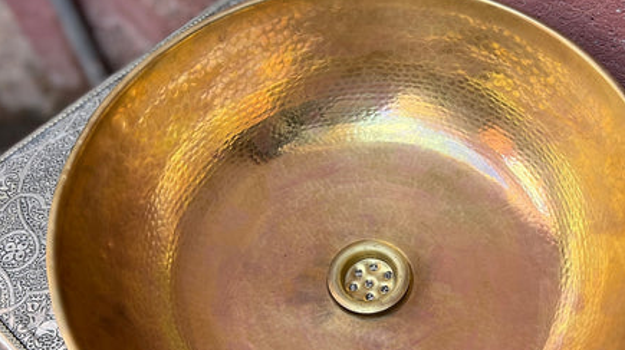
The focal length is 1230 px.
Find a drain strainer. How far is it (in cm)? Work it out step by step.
Position in the image: (369, 277)
Edges: (328, 284), (411, 268)
Span in pixels = √((411 − 328)² + (284 − 268)²) = 85 px
Real span ≈ 6.1 cm
Distance = focal length × real span ÷ span in pixels = 1230 × 6.1 ÷ 85 = 88.3 cm
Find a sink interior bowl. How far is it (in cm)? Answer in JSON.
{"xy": [368, 171], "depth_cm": 93.6}
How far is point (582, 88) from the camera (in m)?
0.871
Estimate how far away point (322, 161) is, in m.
0.943
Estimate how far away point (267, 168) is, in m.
0.936
